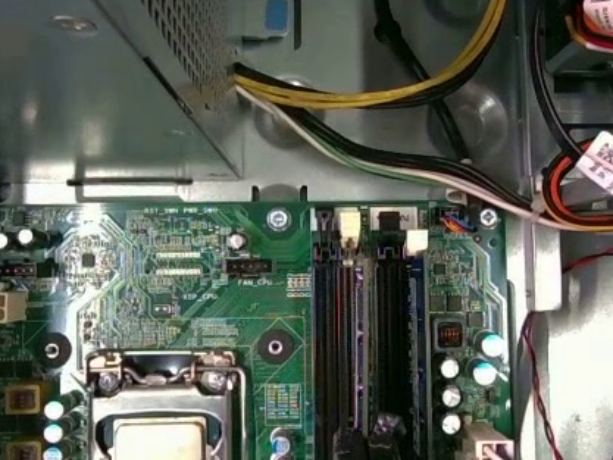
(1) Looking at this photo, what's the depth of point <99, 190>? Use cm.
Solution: ~20.7cm
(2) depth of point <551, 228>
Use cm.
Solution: ~20.5cm
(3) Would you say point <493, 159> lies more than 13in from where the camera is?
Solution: nope
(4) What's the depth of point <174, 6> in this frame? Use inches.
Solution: ~4.2in
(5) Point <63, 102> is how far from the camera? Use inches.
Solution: ~4.4in
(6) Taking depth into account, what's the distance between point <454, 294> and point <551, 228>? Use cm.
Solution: ~4.4cm
